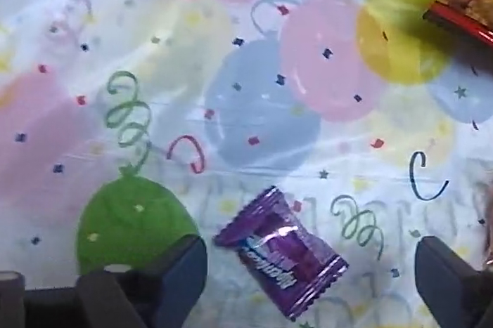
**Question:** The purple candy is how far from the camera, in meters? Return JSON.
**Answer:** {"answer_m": 0.18}

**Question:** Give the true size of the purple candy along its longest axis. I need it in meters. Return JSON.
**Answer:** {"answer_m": 0.04}

